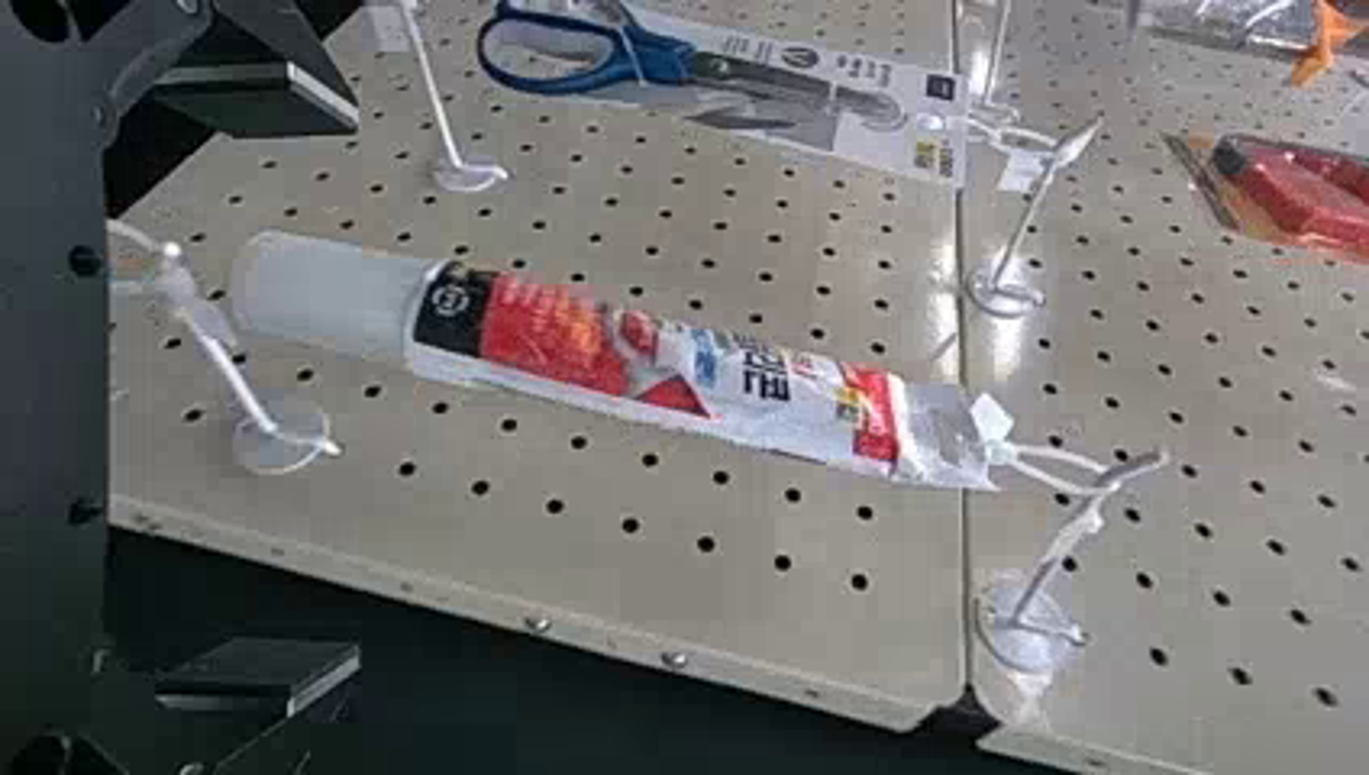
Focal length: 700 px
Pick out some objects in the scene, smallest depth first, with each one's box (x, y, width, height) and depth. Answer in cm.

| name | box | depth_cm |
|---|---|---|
| clear plastic package | [232, 232, 872, 262] | 18.0 |
| white hook | [975, 449, 194, 226] | 24.6 |
| white hook | [107, 220, 235, 251] | 26.0 |
| red plastic package | [1227, 149, 142, 100] | 27.8 |
| blue handled scissors | [478, 0, 426, 129] | 28.9 |
| clear plastic package | [475, 0, 494, 187] | 29.0 |
| clear plastic package | [1166, 136, 203, 126] | 29.4 |

